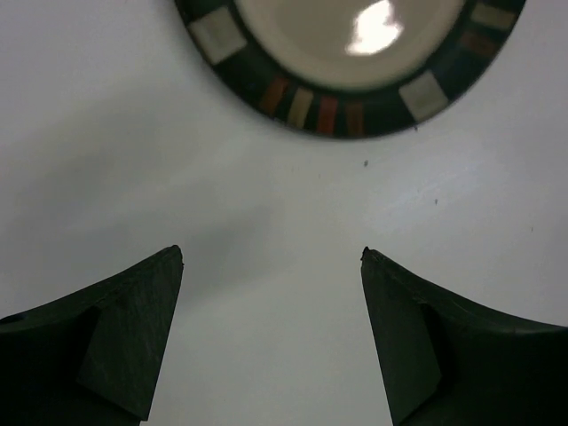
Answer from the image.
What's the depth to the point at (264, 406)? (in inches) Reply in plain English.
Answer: The distance between the lens and the point at (264, 406) is 12.5 inches.
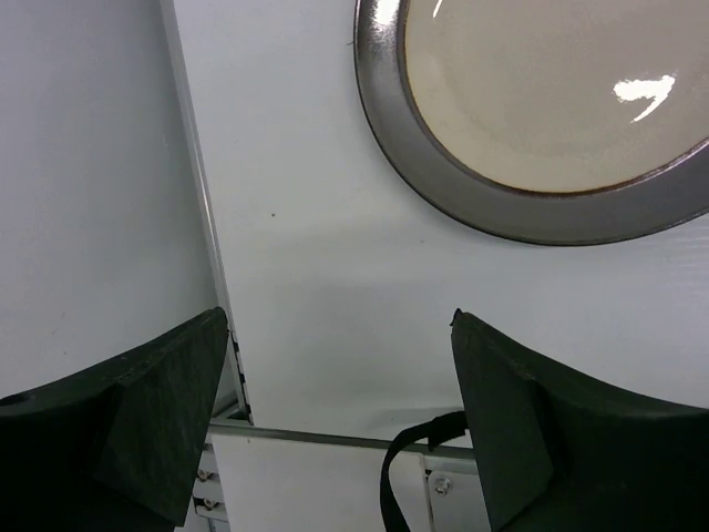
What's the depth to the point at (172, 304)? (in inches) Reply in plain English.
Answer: The distance between the lens and the point at (172, 304) is 16.4 inches.
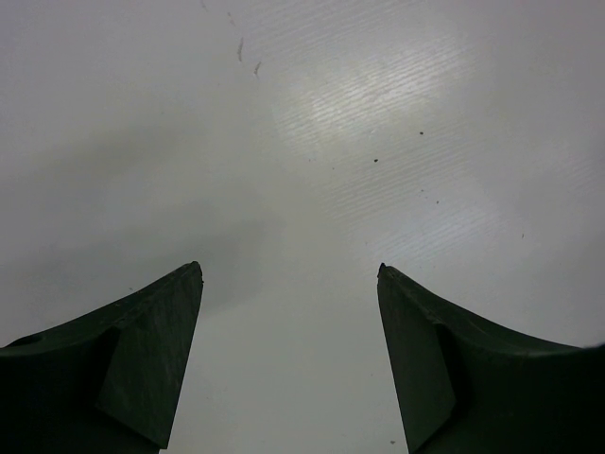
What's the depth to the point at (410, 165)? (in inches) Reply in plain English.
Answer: The distance between the lens and the point at (410, 165) is 12.3 inches.
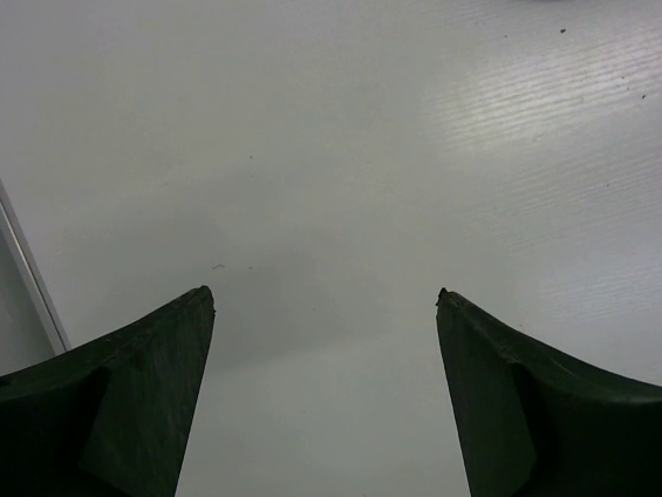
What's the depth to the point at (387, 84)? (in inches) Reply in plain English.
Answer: The distance between the lens and the point at (387, 84) is 12.1 inches.
